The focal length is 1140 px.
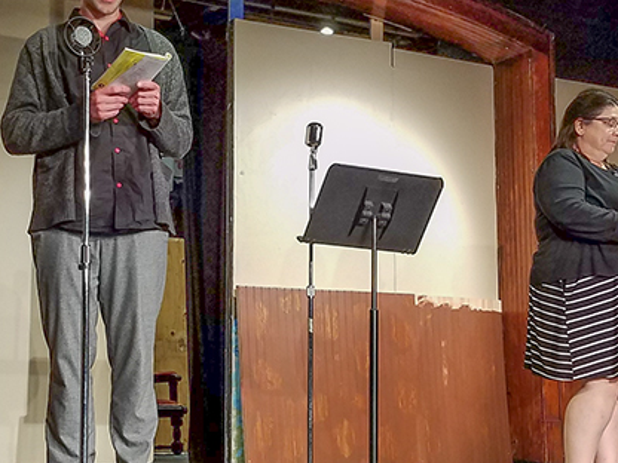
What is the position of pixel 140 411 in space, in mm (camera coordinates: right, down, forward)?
(-415, 446, 2833)

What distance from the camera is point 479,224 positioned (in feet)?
21.5

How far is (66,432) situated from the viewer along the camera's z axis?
9.21ft

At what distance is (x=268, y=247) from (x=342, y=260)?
17.1 inches

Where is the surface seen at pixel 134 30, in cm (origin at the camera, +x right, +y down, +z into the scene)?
(-45, -52, 298)

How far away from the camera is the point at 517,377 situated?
6384 mm

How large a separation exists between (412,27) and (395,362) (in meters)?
1.97

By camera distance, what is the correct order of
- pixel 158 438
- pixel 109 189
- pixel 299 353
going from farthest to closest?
pixel 158 438 > pixel 299 353 > pixel 109 189

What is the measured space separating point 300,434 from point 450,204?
1603 millimetres

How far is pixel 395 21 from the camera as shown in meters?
6.55

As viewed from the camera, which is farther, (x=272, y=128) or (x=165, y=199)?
(x=272, y=128)

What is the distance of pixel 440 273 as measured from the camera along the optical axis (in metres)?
6.40

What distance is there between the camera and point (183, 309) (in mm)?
7534

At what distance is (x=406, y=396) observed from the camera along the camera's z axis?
6.10 metres

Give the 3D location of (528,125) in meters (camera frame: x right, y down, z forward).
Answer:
(1.25, -0.61, 6.49)

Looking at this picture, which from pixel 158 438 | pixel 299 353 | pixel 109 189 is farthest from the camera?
pixel 158 438

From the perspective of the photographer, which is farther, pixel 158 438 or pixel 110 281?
pixel 158 438

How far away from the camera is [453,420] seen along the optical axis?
20.4 ft

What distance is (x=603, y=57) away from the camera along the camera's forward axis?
705cm

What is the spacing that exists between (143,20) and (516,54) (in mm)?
2140

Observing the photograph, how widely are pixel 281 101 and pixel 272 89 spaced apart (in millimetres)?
78

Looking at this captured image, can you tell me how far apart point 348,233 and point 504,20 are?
3000mm

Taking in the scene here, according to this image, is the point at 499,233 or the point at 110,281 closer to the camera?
the point at 110,281
